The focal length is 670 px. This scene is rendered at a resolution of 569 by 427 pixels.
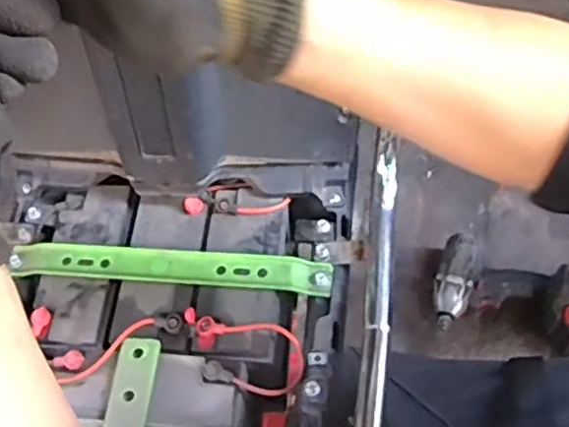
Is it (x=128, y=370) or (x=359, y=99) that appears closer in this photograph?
(x=359, y=99)

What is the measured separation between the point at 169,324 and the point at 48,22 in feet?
1.124

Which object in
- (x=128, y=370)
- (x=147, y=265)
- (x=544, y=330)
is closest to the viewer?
(x=128, y=370)

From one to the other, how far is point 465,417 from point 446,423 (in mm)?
19

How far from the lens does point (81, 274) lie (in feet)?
2.109

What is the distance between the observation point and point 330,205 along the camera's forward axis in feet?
2.216

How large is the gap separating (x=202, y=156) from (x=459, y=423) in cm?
36.7

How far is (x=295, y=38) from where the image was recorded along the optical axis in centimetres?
32.4

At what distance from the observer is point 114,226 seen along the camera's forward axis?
67.6 centimetres

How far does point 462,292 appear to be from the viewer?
3.284ft

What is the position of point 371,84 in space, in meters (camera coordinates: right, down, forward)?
(0.043, -0.064, 0.338)

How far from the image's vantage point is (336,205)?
26.60 inches

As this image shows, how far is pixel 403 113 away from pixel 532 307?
75.2 cm

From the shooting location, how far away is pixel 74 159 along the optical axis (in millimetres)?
684

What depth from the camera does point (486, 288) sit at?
1016 millimetres

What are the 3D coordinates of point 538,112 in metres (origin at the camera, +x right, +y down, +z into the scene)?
(0.122, -0.048, 0.333)

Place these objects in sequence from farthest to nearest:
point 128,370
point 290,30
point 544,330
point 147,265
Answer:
point 544,330
point 147,265
point 128,370
point 290,30

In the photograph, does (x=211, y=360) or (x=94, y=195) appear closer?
(x=211, y=360)

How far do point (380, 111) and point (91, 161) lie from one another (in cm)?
41.3

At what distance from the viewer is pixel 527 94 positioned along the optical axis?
331mm

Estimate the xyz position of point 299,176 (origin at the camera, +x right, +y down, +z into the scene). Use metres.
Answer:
(0.014, -0.036, 0.665)

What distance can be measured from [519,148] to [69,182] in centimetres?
48.9

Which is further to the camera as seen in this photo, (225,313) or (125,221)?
(125,221)
